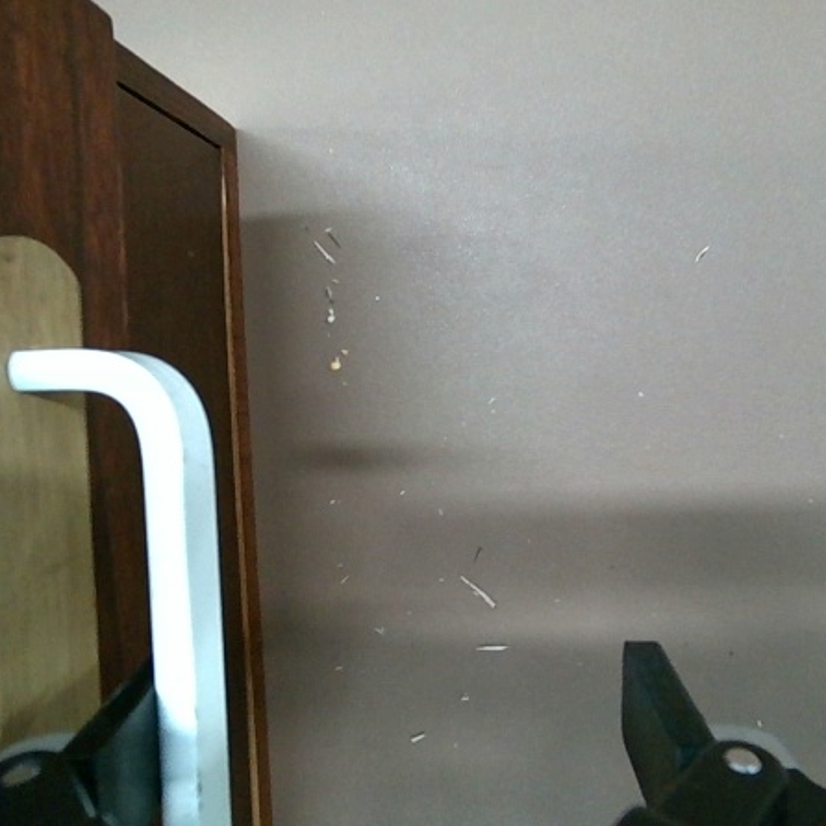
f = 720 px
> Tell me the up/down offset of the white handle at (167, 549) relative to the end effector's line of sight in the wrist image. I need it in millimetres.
40 millimetres up
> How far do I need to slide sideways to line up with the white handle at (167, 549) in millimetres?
38 millimetres to the left
